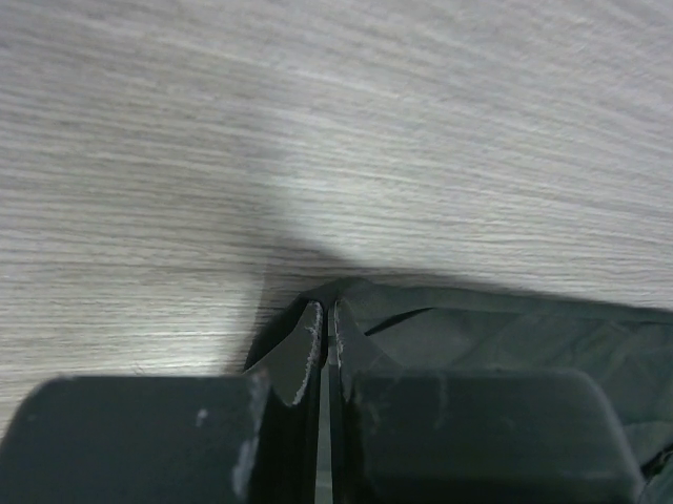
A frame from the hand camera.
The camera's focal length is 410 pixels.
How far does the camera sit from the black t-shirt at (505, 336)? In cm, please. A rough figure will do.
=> 22 cm or so.
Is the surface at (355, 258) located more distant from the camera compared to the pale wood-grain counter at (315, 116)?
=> yes
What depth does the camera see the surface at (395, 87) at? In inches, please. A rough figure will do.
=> Approximately 6 in.
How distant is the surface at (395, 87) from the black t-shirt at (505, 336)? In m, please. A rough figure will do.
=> approx 0.14 m
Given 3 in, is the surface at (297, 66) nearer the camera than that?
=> no
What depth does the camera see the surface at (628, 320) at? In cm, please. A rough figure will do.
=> The camera is 27 cm from the surface at (628, 320).
